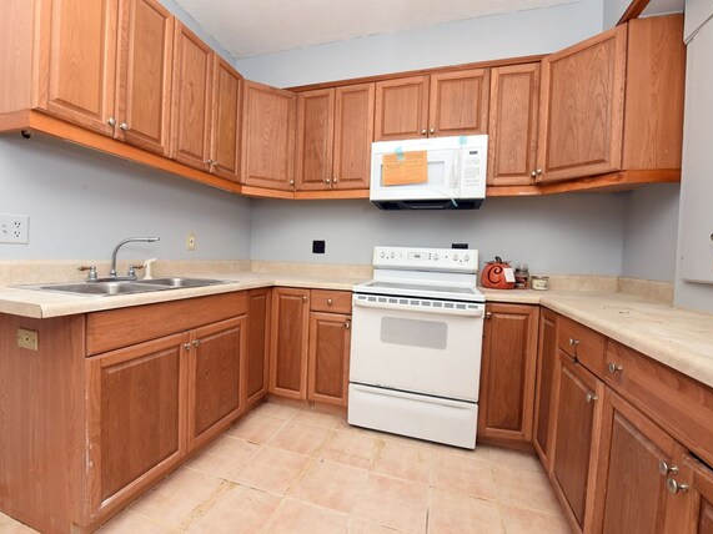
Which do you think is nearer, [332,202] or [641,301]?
[641,301]

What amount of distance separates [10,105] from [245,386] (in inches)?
62.0

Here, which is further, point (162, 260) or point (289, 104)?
point (289, 104)

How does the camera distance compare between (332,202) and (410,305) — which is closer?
(410,305)

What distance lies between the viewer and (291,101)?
2.34m

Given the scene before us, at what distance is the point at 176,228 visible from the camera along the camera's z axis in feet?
6.71

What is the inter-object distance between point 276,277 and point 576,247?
6.51ft

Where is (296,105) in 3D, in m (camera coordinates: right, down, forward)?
(-0.44, -1.18, 2.35)

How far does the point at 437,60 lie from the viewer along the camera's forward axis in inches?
88.9

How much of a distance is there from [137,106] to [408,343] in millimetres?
1762

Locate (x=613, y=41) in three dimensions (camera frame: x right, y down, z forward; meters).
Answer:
(1.22, -1.07, 1.56)

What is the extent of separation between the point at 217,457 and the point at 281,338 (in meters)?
0.72

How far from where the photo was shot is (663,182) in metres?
1.57

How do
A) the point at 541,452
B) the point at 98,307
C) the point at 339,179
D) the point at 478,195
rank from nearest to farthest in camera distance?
1. the point at 98,307
2. the point at 541,452
3. the point at 478,195
4. the point at 339,179

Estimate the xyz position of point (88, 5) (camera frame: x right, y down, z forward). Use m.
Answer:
(-1.03, -1.00, 1.21)

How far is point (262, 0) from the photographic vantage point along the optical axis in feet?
6.53

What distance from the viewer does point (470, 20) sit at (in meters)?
2.19

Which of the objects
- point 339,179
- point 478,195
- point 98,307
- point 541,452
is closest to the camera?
point 98,307

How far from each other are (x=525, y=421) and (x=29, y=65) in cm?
259

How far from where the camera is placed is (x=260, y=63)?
2641 mm

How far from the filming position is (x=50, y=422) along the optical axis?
1068 mm

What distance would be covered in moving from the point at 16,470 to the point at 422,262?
7.03ft

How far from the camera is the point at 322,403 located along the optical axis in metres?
2.04
